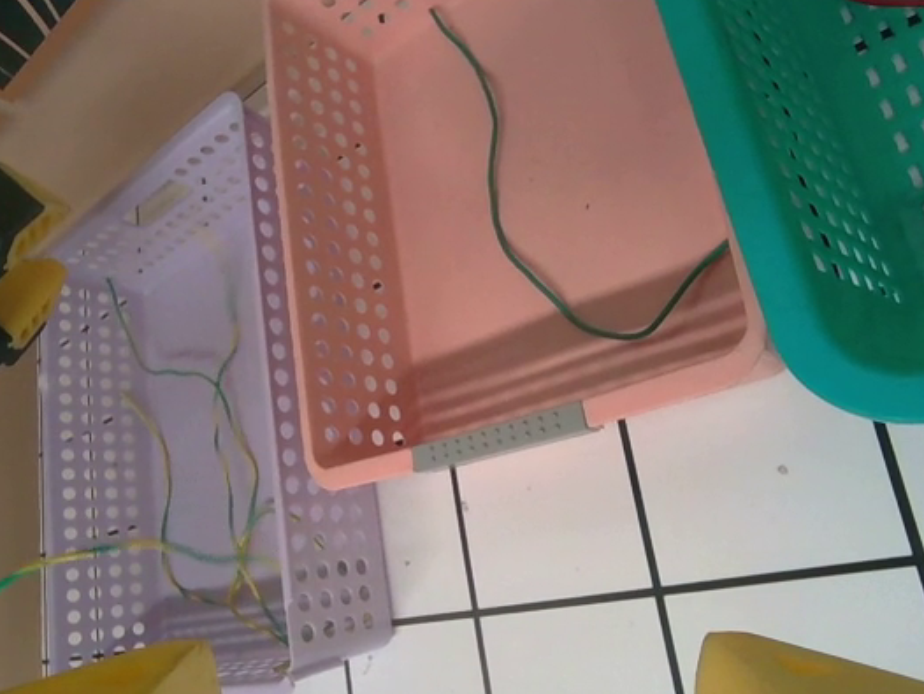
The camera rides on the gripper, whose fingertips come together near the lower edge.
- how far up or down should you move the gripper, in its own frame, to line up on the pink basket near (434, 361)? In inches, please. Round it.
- 3 in down
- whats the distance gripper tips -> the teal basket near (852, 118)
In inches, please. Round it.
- 11 in
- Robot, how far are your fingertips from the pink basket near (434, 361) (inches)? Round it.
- 12 in
